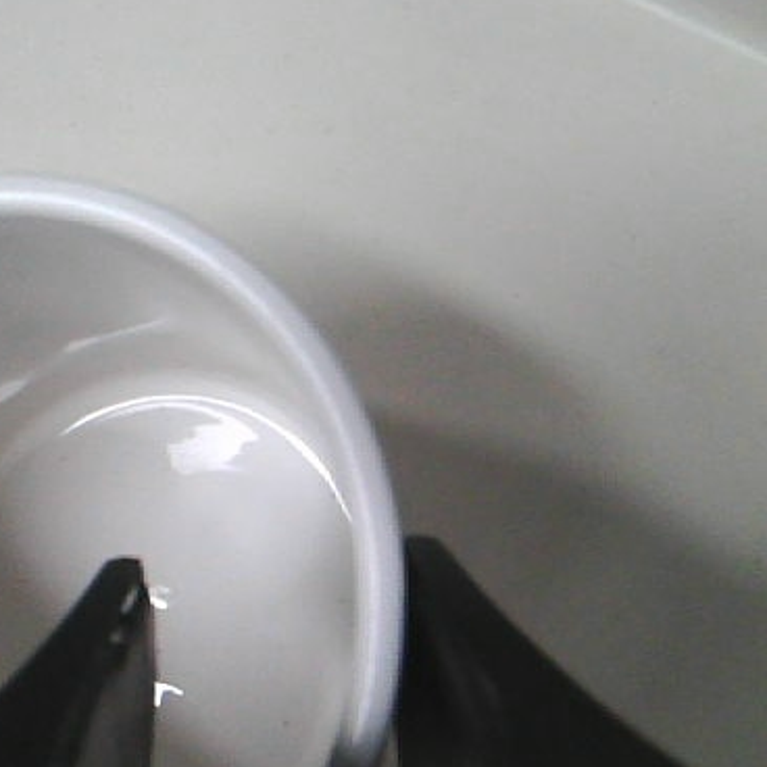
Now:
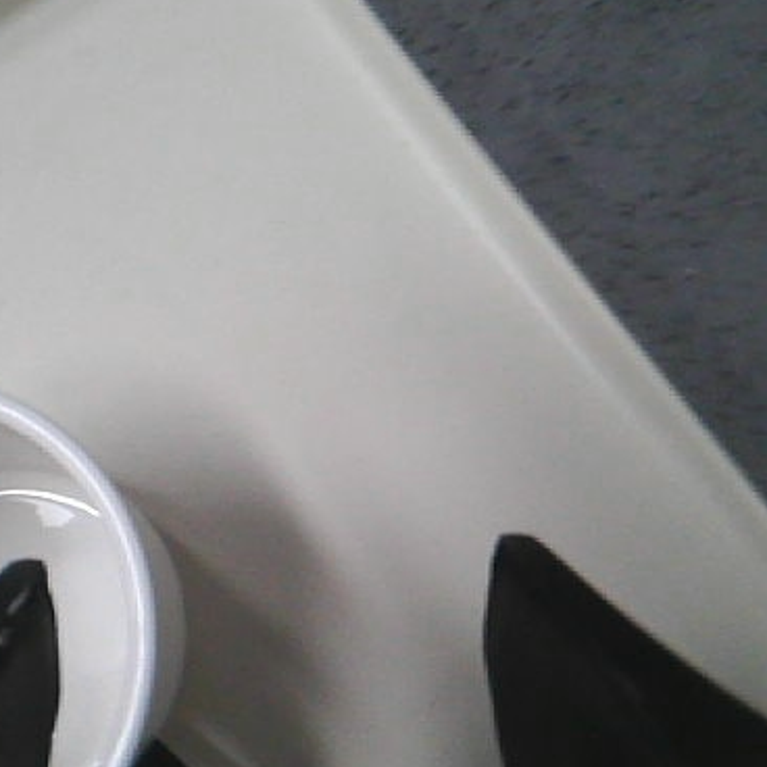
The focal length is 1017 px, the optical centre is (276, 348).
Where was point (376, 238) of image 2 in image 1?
[402, 13]
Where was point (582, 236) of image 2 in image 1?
out of view
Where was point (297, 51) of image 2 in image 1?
out of view
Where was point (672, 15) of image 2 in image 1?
out of view
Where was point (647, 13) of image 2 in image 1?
out of view
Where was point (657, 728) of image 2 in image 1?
on the gripper
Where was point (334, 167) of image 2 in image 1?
out of view
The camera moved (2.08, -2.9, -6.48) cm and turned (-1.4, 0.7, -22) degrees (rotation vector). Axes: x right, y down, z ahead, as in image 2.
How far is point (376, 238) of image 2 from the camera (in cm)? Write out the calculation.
Match in image 1: (402, 13)
Lens distortion: small
Without the rotation = (402, 13) rotated by (1.4, -0.7, 22) degrees = (512, 56)
Shift in y = 56 - 238 = -182 px
Pixels from centre = 56 - 348 = -292 px
Depth = (focal length * move down - pixels from centre * move ahead) / shift = (1017 * (-2.9) - (-292) * (-6.48)) / (-182) = (-2949.3 - 1892.16) / (-182) = -4841.46 / (-182) = 26.6 cm
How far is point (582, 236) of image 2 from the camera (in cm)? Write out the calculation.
Match in image 1: out of view, so can't triangulate
Depth by eye ~ 26.5 cm
